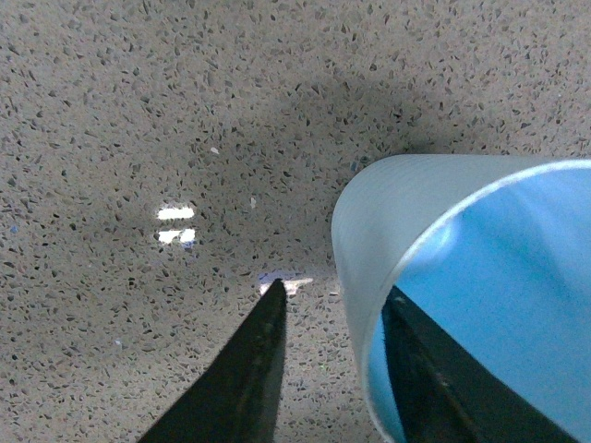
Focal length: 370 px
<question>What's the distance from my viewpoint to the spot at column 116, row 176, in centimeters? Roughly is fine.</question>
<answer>14 cm.</answer>
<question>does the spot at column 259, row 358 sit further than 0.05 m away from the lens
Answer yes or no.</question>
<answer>Yes.</answer>
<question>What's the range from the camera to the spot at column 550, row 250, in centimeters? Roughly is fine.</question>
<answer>11 cm.</answer>
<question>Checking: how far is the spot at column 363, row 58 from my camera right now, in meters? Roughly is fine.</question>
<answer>0.14 m.</answer>
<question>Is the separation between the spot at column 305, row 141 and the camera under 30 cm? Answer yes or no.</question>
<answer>Yes.</answer>
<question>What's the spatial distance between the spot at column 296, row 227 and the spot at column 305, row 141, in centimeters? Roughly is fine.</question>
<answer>3 cm.</answer>
